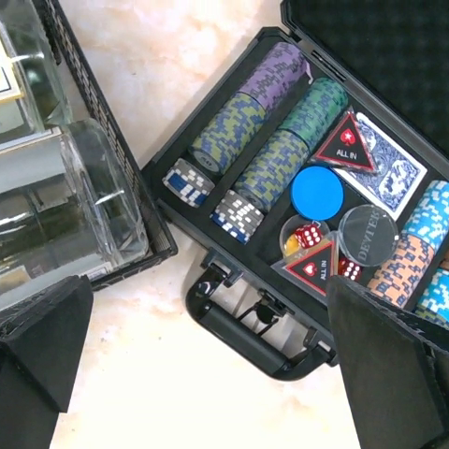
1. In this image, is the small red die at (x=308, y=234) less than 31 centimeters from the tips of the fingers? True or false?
true
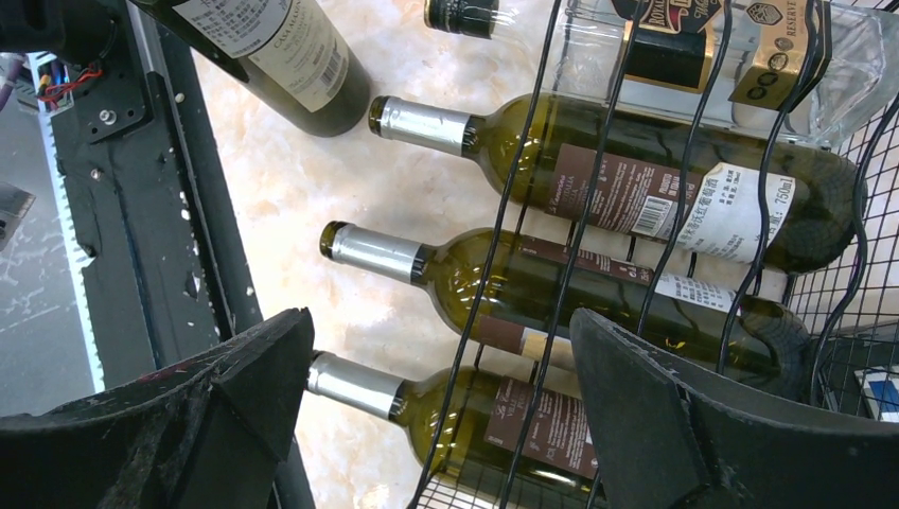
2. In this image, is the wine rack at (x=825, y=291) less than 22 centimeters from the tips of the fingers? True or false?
false
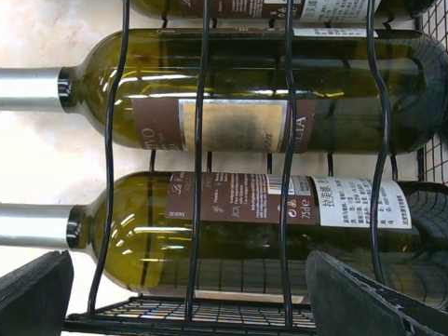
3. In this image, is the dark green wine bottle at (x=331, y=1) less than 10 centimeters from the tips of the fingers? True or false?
false
